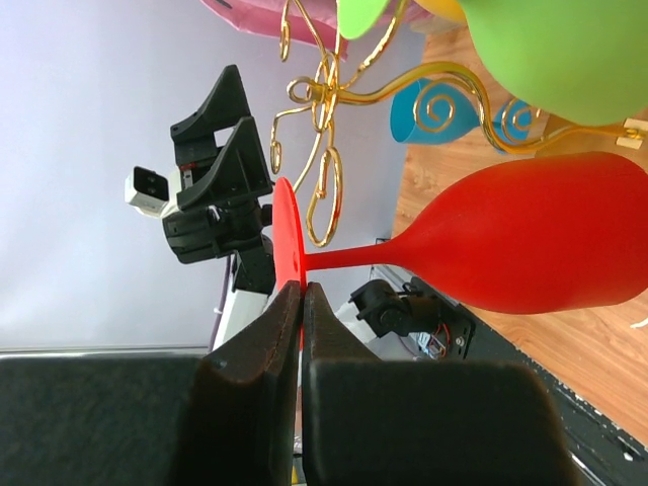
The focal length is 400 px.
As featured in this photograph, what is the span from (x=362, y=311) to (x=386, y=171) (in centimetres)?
41.1

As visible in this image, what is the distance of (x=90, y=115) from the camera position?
2.439ft

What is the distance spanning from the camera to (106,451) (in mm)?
29

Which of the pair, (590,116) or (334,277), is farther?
(334,277)

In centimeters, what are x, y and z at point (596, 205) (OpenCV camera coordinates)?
(11.3, -1.4, 15.9)

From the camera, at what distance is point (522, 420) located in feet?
0.100

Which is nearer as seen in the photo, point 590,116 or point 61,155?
point 590,116

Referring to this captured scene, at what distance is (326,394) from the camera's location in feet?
0.104

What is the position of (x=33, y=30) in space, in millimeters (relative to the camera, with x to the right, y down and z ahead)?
(-502, -366, 682)

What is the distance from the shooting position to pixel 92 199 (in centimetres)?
79.0

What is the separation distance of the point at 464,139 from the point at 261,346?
0.648m

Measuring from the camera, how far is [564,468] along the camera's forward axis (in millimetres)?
29

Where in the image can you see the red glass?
(527, 248)

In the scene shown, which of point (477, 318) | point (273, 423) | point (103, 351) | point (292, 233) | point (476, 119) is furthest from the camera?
point (103, 351)

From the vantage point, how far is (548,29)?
185 millimetres

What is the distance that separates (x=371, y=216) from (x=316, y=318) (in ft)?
2.817

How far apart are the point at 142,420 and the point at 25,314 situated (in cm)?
101.2

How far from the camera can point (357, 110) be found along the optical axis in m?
0.864
